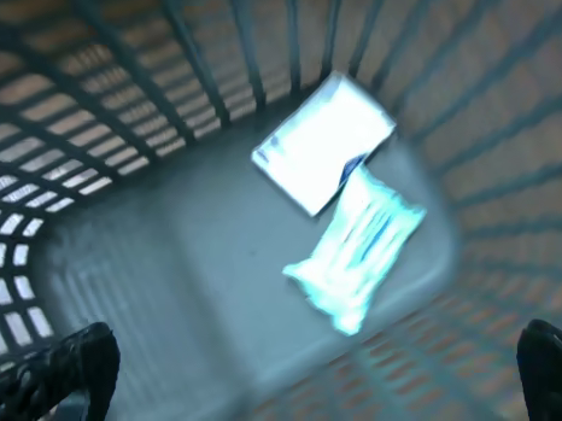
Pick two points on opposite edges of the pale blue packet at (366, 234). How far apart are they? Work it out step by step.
Actual size ~ 12.2 cm
Edges: (315, 308), (396, 193)
Size in the image = sqrt((396 - 315)**2 + (308 - 193)**2) = 141 px
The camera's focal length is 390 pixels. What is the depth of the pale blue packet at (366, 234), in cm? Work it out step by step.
Depth = focal length * actual size / size in the image = 390 * 12.2 / 141 = 33.7 cm
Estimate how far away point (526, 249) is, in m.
0.274
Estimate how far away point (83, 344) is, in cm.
8.1
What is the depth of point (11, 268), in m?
0.313
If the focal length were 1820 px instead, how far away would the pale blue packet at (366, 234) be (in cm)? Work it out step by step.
Depth = focal length * actual size / size in the image = 1820 * 12.2 / 141 = 157.5 cm
